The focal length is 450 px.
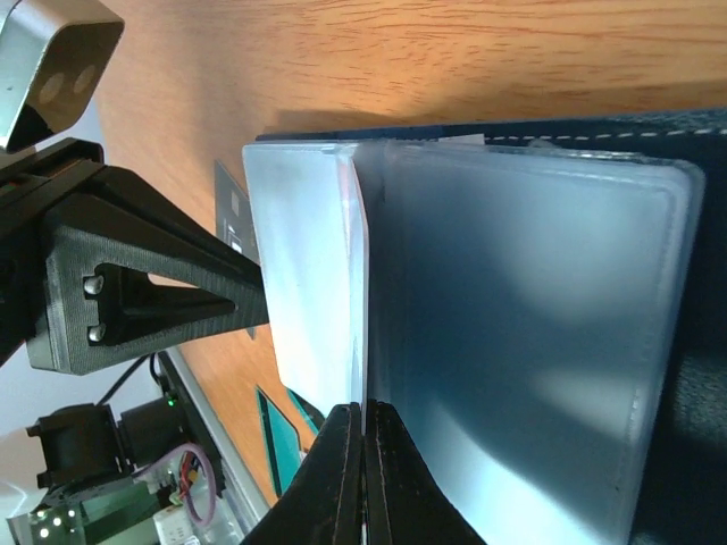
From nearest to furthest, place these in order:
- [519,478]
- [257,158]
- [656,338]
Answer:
[656,338] → [519,478] → [257,158]

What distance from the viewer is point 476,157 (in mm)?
78

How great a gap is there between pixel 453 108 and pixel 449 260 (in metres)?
0.031

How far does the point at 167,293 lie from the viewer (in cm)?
18.5

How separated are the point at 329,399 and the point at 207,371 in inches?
10.31

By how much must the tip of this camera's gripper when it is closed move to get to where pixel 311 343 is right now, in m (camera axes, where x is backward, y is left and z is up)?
(-0.057, 0.017, 0.009)

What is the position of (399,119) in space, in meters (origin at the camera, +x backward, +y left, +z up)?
(-0.106, -0.009, 0.035)

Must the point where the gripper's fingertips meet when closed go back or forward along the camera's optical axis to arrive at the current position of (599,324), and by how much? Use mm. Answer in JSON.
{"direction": "back", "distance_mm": 28}

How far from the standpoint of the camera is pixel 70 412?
432mm

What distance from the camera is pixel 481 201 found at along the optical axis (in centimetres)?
8.0

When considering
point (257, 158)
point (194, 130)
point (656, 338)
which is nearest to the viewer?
point (656, 338)

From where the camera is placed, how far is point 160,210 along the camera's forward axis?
6.55 inches

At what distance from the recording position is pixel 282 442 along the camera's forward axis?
0.252 m

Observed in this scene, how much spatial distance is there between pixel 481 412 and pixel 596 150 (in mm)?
59

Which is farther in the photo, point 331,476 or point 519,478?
point 519,478

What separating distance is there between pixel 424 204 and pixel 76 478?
1.496 ft

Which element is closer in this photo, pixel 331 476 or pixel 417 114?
pixel 331 476

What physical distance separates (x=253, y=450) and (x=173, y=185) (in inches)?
7.65

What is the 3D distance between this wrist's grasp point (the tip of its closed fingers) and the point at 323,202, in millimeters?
61

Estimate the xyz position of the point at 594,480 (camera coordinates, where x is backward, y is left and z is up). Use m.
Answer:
(-0.077, -0.041, -0.037)

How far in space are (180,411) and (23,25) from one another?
0.443 metres

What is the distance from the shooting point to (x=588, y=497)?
0.079 m

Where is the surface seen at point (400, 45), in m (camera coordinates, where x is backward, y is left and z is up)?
(-0.099, -0.009, 0.050)

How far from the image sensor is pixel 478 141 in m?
0.085

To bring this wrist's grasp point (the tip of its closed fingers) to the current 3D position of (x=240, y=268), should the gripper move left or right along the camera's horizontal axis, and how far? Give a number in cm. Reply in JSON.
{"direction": "left", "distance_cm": 4.6}

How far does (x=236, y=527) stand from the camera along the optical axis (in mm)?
418

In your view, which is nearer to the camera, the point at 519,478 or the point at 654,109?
the point at 654,109
